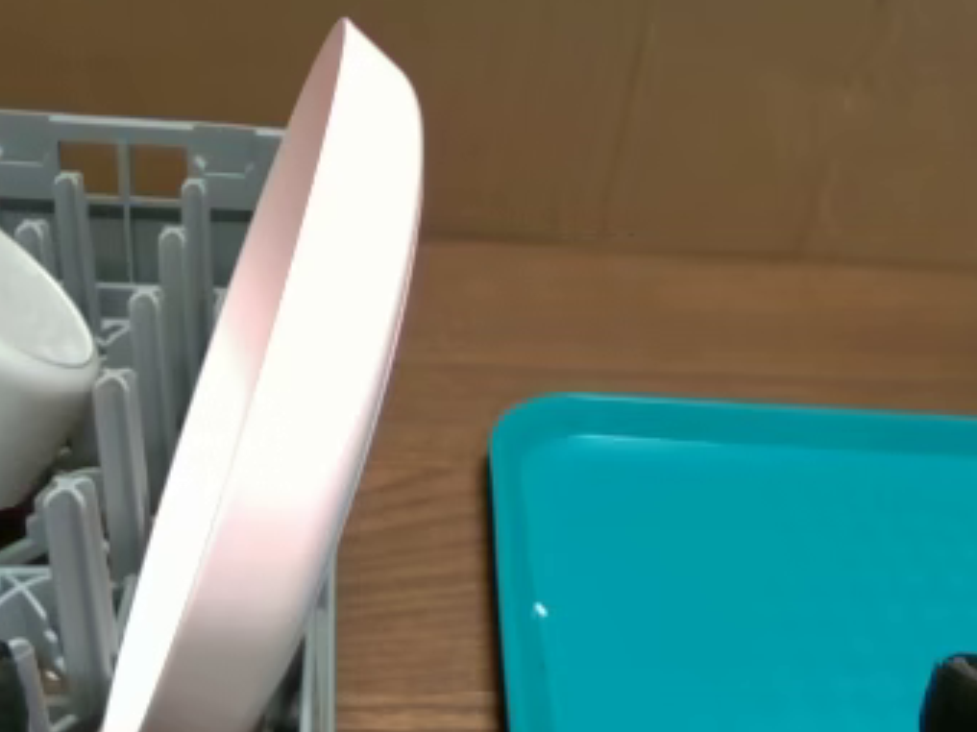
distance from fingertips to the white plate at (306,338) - 6.5 centimetres.
